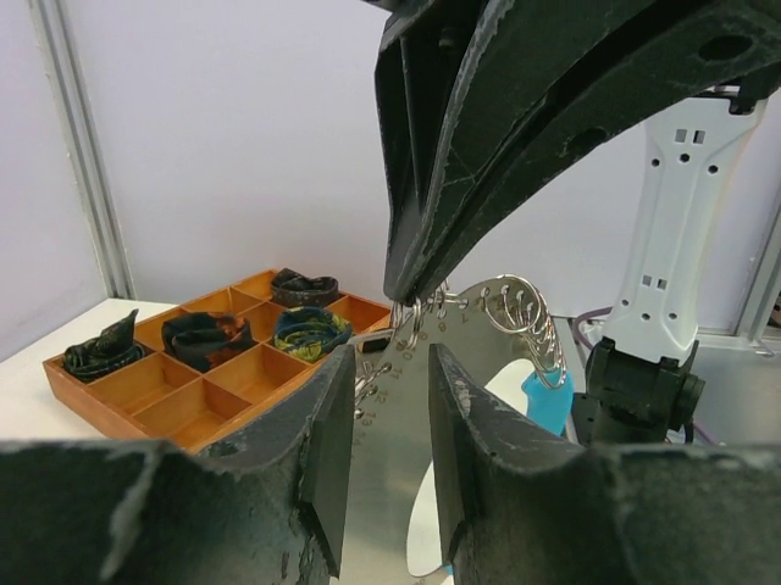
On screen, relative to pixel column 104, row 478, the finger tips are higher.
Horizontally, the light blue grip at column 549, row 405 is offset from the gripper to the right.
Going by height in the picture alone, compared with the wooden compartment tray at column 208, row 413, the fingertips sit higher.
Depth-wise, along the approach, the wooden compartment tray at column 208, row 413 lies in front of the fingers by 15 cm.
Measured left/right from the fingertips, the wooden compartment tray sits 20 cm to the left.
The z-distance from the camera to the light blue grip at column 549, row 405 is 20 cm.
